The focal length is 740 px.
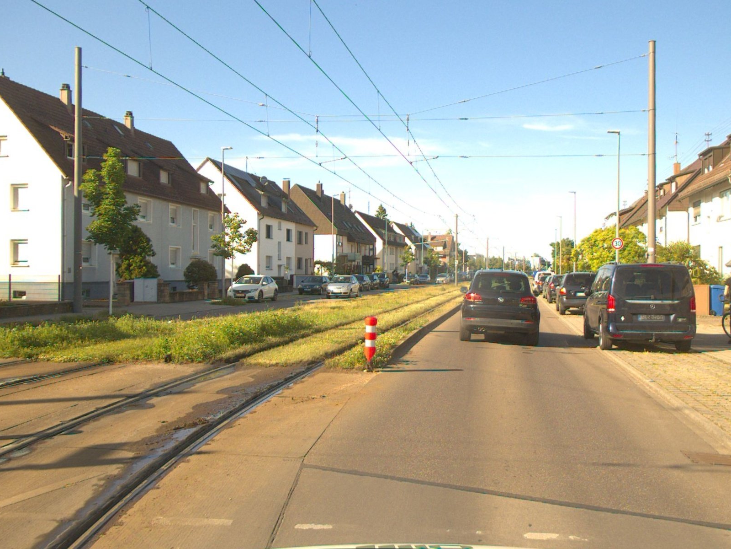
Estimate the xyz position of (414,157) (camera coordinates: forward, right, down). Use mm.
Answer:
(28660, 1907, -4343)

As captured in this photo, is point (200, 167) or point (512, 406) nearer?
point (512, 406)

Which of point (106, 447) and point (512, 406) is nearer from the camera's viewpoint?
point (106, 447)

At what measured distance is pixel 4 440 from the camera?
22.0 feet

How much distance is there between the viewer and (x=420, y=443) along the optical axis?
683 cm

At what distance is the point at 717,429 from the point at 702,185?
129 ft

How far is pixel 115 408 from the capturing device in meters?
8.23

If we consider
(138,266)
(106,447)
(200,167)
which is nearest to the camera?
(106,447)

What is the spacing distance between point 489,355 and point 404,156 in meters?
15.5

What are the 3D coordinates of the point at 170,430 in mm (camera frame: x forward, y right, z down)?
(7022, -1846, 1404)

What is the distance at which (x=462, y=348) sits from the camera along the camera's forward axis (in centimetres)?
1573

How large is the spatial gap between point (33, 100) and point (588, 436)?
43431 mm

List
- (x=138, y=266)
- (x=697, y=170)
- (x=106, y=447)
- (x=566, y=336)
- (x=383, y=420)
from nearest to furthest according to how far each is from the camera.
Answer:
1. (x=106, y=447)
2. (x=383, y=420)
3. (x=566, y=336)
4. (x=138, y=266)
5. (x=697, y=170)

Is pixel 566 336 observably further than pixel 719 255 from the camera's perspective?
No

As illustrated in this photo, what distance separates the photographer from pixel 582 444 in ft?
22.8

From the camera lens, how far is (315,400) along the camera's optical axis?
8.91 metres

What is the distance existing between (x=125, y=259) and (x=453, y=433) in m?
35.9

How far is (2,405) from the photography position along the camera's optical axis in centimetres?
842

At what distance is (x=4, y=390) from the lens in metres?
9.53

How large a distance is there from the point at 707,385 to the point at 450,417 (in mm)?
5027

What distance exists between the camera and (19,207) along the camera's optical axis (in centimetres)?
3960

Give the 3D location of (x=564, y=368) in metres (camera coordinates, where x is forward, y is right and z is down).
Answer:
(12.77, 3.46, 1.56)

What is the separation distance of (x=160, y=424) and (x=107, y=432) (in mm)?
543
